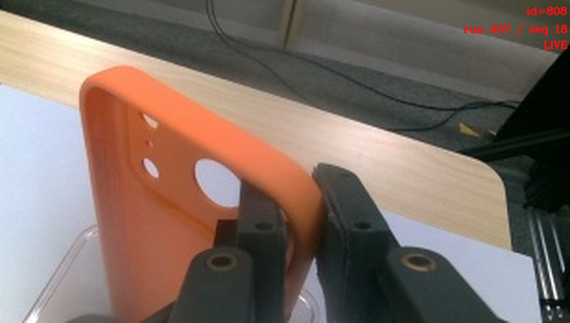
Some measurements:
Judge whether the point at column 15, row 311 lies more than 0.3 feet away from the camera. yes
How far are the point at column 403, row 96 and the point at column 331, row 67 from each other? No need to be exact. approx. 1 foot
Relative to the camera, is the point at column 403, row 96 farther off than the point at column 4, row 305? yes
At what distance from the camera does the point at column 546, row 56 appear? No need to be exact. approx. 6 feet
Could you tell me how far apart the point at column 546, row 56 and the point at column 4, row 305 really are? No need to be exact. approx. 7 feet
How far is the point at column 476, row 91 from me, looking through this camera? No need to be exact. approx. 5 feet
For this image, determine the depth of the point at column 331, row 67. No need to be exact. approx. 5 feet
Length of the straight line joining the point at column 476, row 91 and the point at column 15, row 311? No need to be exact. approx. 5 feet
